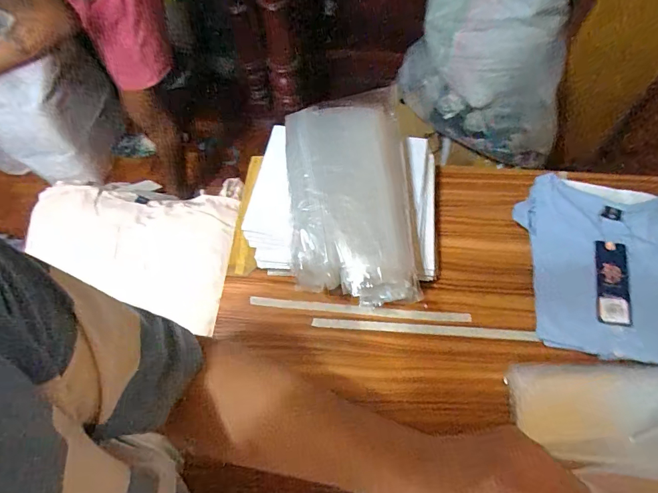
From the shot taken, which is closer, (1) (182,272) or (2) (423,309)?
(2) (423,309)

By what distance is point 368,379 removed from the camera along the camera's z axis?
54.6cm

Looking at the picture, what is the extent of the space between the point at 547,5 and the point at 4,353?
1317mm

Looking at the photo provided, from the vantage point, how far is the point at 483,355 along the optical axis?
0.544m

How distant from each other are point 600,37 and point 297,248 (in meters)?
1.293

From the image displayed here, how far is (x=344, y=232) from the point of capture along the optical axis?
490 mm

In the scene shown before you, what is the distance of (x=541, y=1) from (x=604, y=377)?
102.6 cm

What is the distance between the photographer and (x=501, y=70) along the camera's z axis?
1.172 metres

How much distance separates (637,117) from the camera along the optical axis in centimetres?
138.0

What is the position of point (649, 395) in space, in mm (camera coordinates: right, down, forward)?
(402, 188, 487)

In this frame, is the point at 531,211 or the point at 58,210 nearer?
the point at 531,211

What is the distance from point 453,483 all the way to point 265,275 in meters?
0.400

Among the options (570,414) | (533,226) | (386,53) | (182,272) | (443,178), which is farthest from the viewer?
(386,53)

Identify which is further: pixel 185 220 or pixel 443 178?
pixel 185 220

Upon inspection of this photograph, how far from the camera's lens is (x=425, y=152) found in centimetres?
61.9

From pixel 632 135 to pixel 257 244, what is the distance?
1530 millimetres

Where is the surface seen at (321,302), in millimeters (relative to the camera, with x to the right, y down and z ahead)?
(-9, 82, 592)

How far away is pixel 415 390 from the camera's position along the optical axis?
0.533 metres

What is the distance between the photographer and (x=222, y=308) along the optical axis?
0.600 meters

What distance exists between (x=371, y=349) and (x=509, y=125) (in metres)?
0.991

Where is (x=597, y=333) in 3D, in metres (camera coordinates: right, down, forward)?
(0.355, 0.115, 0.517)

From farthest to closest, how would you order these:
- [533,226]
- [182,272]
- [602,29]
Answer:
[602,29], [182,272], [533,226]

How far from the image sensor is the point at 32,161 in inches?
58.04
